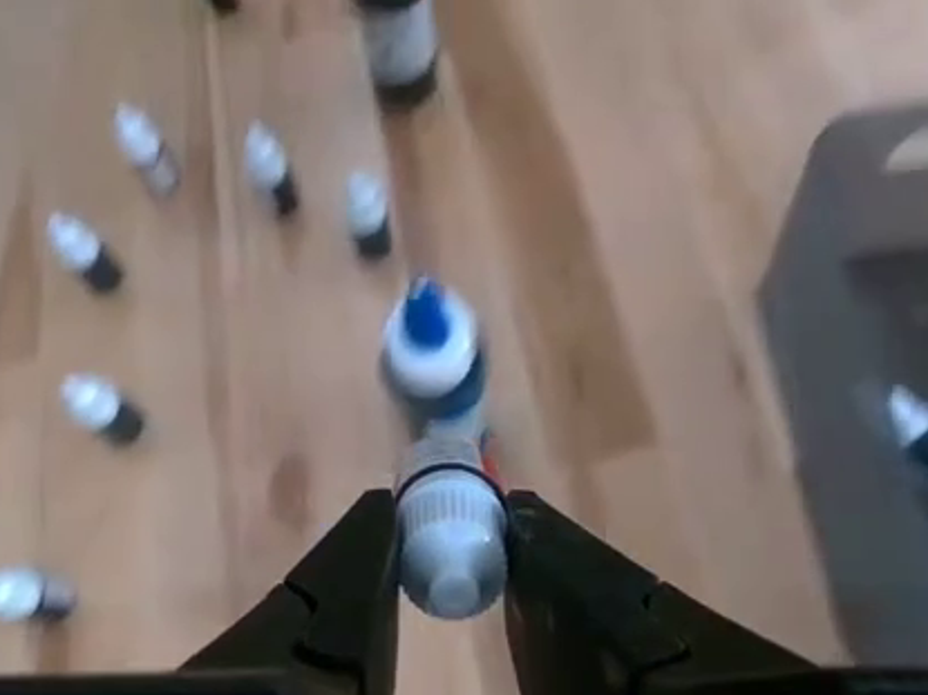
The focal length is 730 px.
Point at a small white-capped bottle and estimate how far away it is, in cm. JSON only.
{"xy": [146, 150], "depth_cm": 34.8}
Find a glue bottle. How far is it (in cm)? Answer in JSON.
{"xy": [434, 369], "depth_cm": 21.5}
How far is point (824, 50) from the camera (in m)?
0.351
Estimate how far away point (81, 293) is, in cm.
35.9
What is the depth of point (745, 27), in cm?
36.4
